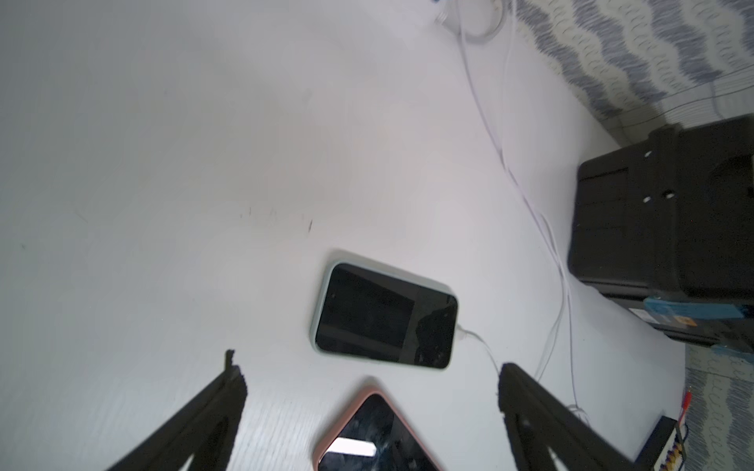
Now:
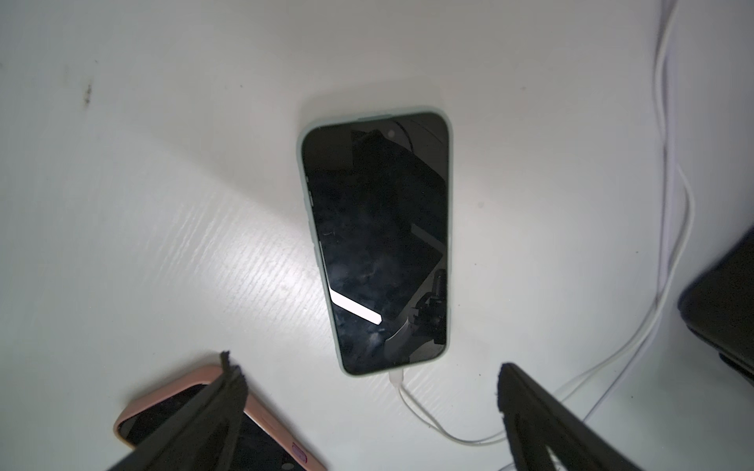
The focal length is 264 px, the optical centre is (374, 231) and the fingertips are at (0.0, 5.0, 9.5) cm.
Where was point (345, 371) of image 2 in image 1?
[437, 368]
